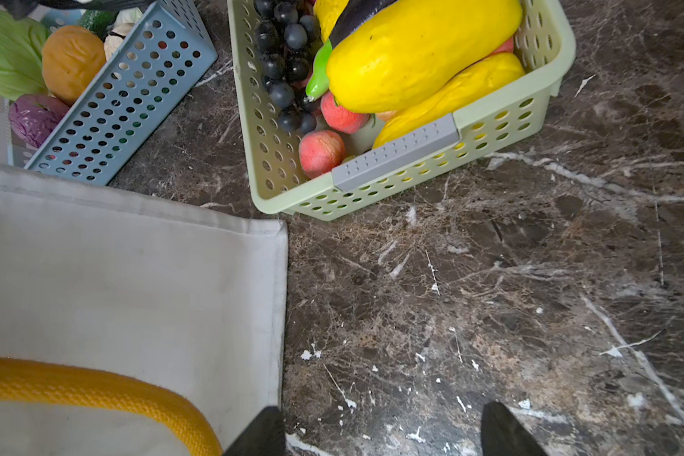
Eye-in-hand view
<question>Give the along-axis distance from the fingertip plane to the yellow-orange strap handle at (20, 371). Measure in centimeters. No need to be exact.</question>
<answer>4 centimeters</answer>
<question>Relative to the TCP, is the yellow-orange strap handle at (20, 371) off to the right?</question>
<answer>No</answer>
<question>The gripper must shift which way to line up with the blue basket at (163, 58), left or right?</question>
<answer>Left</answer>
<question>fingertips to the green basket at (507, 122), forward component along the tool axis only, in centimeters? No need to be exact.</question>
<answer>15 centimeters</answer>
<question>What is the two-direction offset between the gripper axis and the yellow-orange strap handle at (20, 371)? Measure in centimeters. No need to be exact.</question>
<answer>Left 16 centimeters, down 2 centimeters</answer>
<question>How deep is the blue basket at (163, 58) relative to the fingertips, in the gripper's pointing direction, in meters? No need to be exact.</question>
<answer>0.35 meters</answer>
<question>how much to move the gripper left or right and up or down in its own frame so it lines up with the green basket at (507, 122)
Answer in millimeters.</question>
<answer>Right 82 millimeters, up 60 millimeters</answer>
